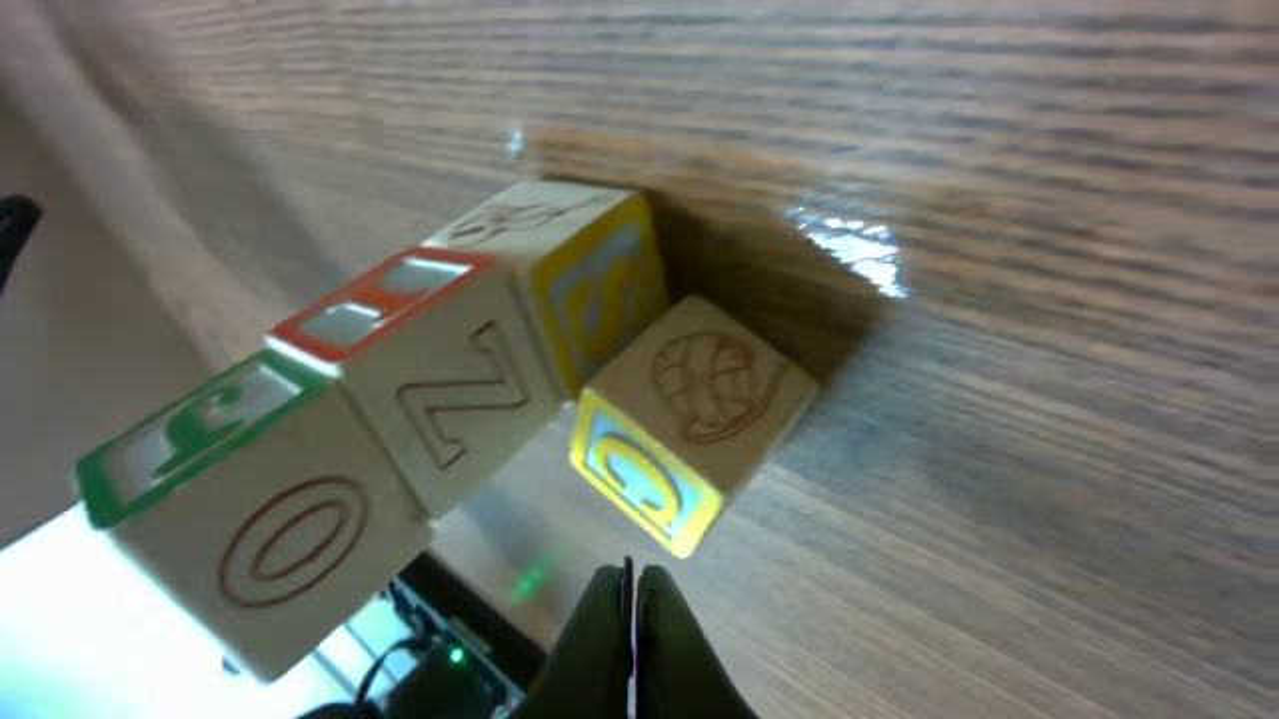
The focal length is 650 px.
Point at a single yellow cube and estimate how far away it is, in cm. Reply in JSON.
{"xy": [690, 428], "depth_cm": 10.3}
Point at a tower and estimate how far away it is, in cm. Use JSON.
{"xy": [402, 378], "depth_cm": 9.0}
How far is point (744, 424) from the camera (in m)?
0.10
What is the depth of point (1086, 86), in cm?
6.5
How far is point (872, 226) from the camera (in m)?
0.09
